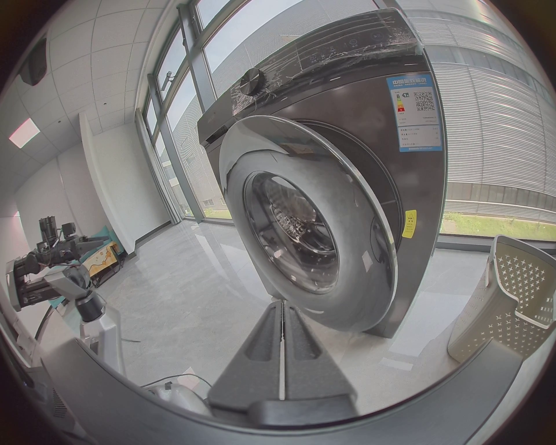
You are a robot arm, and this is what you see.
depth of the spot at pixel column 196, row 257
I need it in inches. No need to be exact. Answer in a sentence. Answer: The range from the camera to the spot at pixel column 196, row 257 is 53 in.
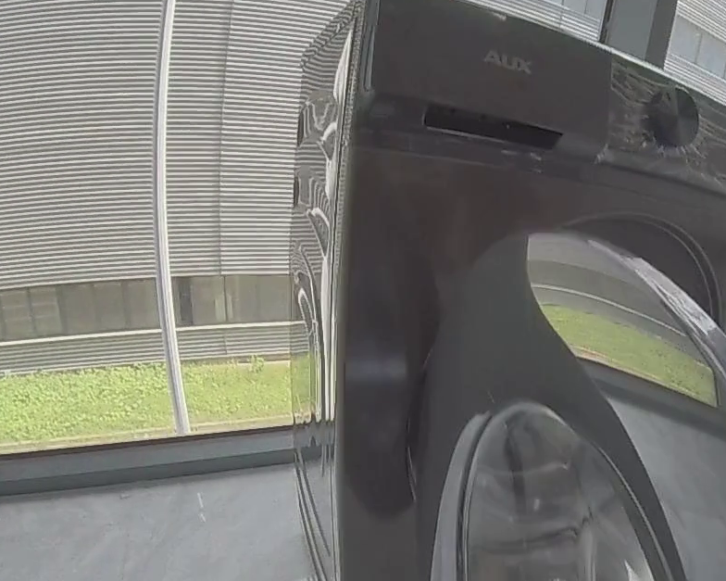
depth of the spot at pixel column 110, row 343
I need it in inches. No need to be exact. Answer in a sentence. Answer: The range from the camera to the spot at pixel column 110, row 343 is 39 in.
